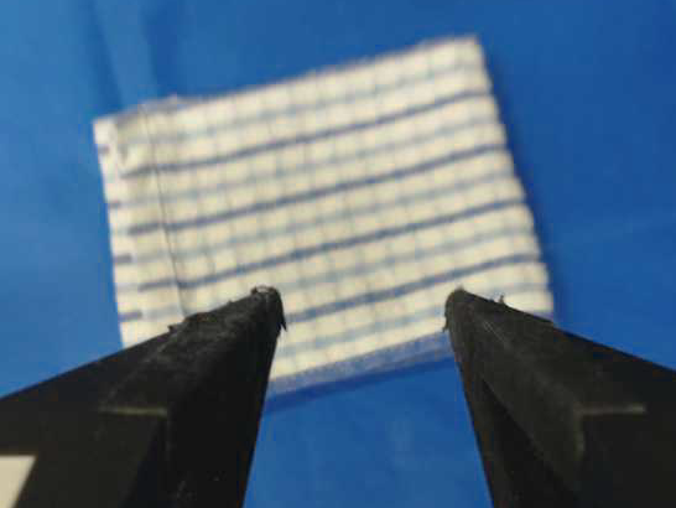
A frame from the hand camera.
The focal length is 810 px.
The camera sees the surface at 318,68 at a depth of 15.4 inches.
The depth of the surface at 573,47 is 15.4 inches.
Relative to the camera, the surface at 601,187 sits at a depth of 14.5 inches.
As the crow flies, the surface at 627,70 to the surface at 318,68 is 5.8 inches.
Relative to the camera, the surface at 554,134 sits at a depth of 14.9 inches.
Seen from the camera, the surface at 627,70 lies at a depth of 15.2 inches.
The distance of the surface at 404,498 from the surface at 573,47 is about 8.9 inches.
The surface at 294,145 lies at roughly 14.6 inches from the camera.
